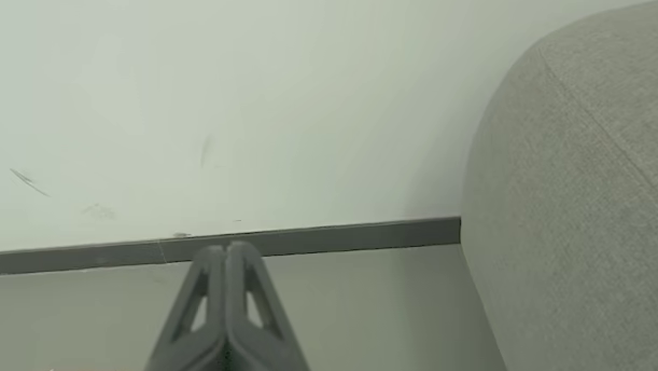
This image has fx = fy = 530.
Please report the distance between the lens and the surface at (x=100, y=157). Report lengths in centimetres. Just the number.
64.0
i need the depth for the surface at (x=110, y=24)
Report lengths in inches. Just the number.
21.2
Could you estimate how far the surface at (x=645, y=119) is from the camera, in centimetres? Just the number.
35.3
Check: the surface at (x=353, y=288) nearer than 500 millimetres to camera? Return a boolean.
False
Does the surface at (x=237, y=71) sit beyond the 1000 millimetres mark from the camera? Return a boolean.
False
